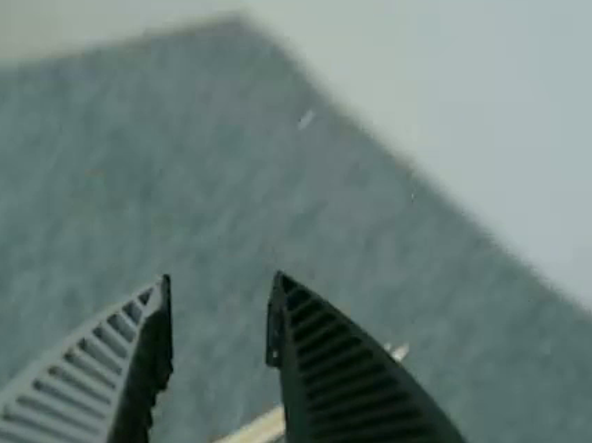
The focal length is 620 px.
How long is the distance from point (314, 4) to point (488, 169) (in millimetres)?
191

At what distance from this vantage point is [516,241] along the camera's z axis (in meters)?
0.485

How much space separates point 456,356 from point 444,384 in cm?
2.0

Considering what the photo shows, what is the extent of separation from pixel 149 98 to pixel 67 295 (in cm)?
15.5

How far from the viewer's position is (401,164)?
45.0 centimetres

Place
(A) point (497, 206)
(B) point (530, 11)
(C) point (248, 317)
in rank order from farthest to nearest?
(A) point (497, 206) > (B) point (530, 11) > (C) point (248, 317)

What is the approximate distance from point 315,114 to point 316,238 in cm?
11.4

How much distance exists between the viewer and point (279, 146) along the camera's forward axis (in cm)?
42.0

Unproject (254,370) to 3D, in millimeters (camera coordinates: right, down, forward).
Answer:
(-21, 74, 314)

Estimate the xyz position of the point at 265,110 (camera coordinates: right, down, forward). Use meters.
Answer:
(-0.021, -0.079, 0.438)

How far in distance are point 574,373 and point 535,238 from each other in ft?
0.388

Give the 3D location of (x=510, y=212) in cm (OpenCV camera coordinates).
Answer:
(15.7, -0.7, 47.8)

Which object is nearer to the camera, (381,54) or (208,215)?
(208,215)

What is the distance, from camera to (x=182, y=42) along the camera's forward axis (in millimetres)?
454

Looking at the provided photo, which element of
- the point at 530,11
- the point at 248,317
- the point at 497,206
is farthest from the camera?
the point at 497,206

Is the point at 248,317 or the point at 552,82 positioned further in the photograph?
the point at 552,82

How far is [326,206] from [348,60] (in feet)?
0.546

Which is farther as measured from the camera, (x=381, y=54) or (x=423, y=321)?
(x=381, y=54)

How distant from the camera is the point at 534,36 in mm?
412

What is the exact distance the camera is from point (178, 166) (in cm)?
38.2

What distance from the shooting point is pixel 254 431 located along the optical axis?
0.296 m

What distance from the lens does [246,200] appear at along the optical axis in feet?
1.251

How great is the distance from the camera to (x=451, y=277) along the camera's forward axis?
1.303ft
